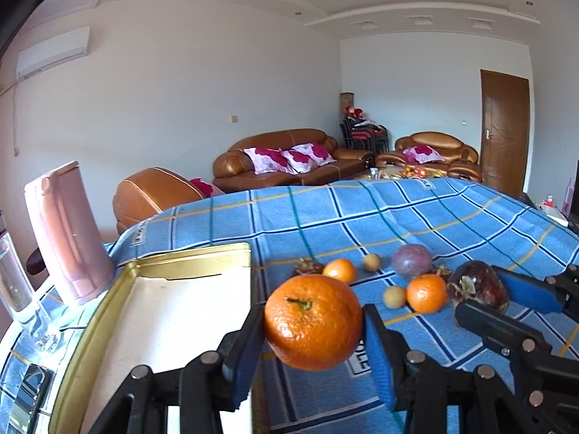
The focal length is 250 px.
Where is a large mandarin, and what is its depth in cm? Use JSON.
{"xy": [313, 321], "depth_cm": 9.7}
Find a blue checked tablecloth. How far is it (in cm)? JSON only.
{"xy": [420, 219], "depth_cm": 43.8}
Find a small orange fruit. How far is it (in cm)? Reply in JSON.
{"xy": [339, 270], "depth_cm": 29.2}
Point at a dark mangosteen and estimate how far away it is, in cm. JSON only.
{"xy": [477, 282], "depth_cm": 10.6}
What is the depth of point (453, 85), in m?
2.854
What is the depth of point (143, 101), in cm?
163.2
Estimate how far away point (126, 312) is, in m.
0.249
